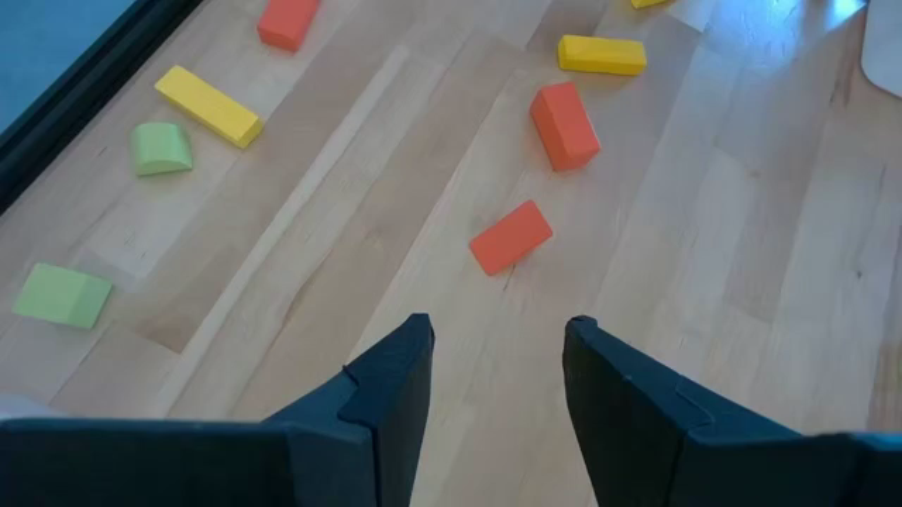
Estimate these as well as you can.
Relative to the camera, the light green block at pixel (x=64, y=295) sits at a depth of 259 millimeters.
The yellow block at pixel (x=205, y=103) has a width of 26 millimeters.
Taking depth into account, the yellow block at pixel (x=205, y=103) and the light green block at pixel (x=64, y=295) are 152 millimeters apart.
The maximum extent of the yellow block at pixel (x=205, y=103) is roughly 76 millimeters.
